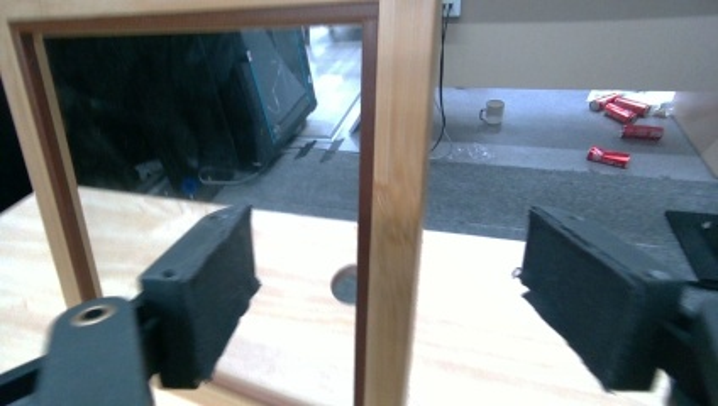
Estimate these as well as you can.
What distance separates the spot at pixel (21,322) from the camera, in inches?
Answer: 15.0 inches
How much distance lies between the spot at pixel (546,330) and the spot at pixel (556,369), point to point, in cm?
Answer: 3.3 centimetres
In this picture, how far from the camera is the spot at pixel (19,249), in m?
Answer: 0.476 metres
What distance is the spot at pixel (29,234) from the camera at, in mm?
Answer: 499 millimetres
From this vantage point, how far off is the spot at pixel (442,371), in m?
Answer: 0.292 metres
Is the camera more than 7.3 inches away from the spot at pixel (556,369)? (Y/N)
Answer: Y
